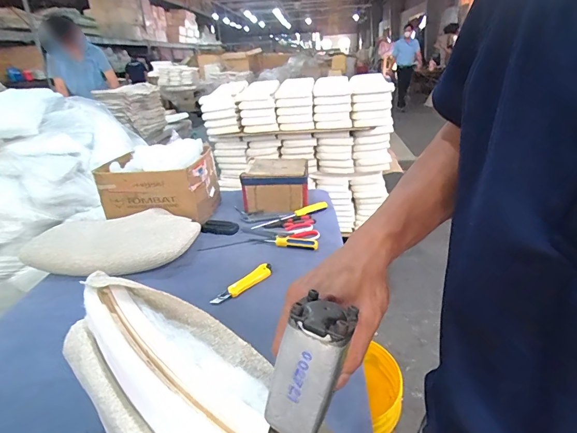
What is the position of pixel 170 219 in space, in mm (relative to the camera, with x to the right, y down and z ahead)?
(-337, 8, 1036)

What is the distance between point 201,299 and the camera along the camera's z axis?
2.547 feet

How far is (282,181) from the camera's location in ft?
3.868

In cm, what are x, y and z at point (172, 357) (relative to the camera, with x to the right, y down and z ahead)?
(-12.0, 14.6, 37.6)

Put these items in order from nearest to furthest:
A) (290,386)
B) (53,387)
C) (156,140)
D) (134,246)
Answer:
(290,386) < (53,387) < (134,246) < (156,140)

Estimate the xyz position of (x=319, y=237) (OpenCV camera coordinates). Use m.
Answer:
(0.087, 0.060, 1.027)

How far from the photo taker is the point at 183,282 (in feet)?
2.790

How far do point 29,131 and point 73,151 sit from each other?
25.2 cm

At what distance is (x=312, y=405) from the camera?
24.0cm

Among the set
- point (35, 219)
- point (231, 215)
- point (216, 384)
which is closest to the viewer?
point (216, 384)

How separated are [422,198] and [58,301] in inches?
32.46

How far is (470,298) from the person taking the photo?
0.276m

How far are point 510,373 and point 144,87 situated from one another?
9.062 ft

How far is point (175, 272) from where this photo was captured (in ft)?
2.959

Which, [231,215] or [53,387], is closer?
[53,387]

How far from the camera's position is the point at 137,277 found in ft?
2.880

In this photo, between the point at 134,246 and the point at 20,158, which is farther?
the point at 20,158

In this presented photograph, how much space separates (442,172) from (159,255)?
69.9 cm

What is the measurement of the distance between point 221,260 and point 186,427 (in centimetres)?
62.6

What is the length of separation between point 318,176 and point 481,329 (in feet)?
6.676

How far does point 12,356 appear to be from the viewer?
677 millimetres

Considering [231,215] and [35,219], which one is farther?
[35,219]

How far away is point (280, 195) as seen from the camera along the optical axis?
46.83 inches
